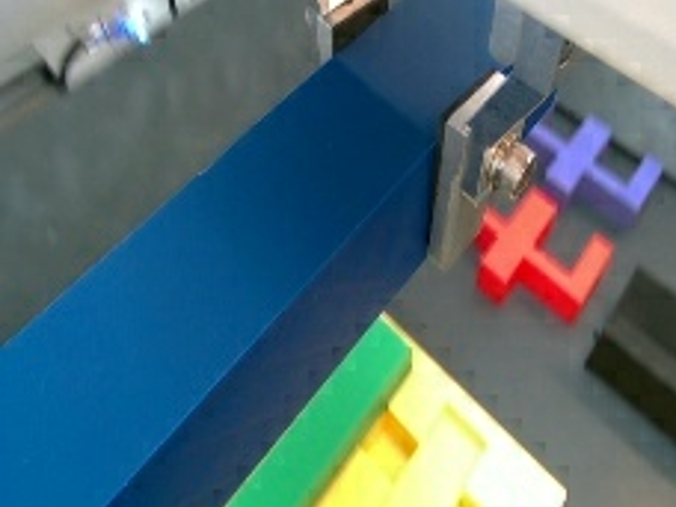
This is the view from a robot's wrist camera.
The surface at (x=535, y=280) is 1.7 centimeters above the table.
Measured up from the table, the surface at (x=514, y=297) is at 0.0 centimeters.
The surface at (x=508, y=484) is 5.3 centimeters above the table.
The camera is 39.2 centimeters above the table.
